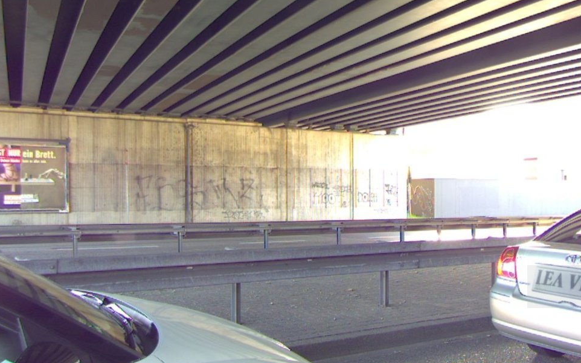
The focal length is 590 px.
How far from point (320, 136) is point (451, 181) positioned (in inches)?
428

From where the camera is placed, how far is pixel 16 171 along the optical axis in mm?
23213

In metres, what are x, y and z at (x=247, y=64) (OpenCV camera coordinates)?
(-1.31, -3.37, 17.93)

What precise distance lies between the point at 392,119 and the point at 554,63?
47.3ft

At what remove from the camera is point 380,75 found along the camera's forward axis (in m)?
23.6

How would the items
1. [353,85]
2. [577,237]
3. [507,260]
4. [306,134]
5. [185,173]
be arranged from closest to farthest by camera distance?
[577,237]
[507,260]
[353,85]
[185,173]
[306,134]

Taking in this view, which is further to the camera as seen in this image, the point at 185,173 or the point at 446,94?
the point at 185,173

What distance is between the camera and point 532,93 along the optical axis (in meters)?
24.5

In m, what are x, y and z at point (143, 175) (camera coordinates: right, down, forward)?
(-6.58, -0.27, 26.23)

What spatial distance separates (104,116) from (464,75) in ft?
48.1

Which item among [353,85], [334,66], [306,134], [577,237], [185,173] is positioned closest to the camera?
[577,237]

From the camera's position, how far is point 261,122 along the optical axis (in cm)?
3403

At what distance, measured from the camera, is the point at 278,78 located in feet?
68.6

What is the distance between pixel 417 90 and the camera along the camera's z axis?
24.9 meters

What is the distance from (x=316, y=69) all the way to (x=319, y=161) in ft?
42.5

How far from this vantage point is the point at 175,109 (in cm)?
2749

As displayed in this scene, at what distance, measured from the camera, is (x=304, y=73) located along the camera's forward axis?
19.7 m

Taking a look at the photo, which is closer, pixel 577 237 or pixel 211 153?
pixel 577 237

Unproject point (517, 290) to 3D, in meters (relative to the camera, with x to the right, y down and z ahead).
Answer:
(1.81, 0.84, 4.86)

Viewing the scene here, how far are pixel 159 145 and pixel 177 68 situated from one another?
8757 mm

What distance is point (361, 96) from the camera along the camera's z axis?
81.5 ft

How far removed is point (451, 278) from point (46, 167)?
1943cm

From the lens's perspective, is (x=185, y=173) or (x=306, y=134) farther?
(x=306, y=134)
